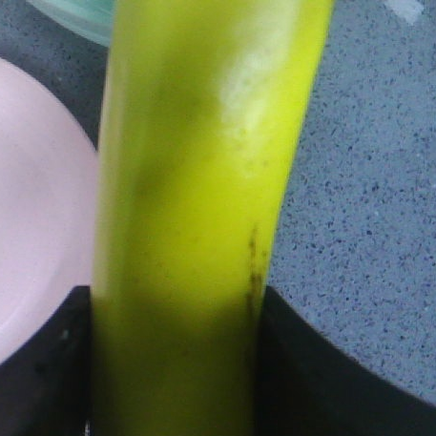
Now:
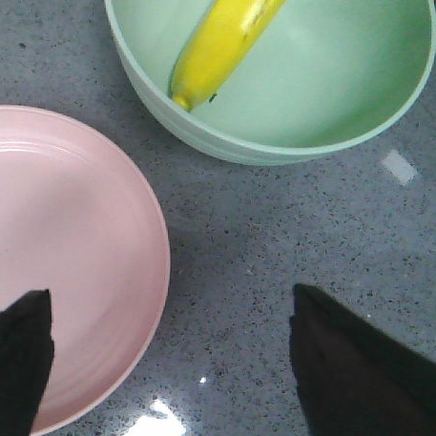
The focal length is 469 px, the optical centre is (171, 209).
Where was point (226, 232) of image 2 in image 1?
hidden
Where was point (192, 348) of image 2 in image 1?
hidden
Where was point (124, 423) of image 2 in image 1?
hidden
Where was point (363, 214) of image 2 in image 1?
[357, 86]
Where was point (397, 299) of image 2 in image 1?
[409, 186]
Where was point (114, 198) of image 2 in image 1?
[30, 134]
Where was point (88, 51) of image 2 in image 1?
out of view
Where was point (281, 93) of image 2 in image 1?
out of view
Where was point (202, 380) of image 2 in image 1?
hidden
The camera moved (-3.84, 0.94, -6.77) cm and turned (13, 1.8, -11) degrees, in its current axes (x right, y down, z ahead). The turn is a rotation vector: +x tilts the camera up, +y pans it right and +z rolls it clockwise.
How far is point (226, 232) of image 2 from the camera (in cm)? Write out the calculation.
In image 1: hidden, so can't triangulate
Depth by eye ≈ 32.5 cm
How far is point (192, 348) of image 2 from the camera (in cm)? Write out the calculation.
In image 1: hidden, so can't triangulate
Depth by eye ≈ 30.2 cm
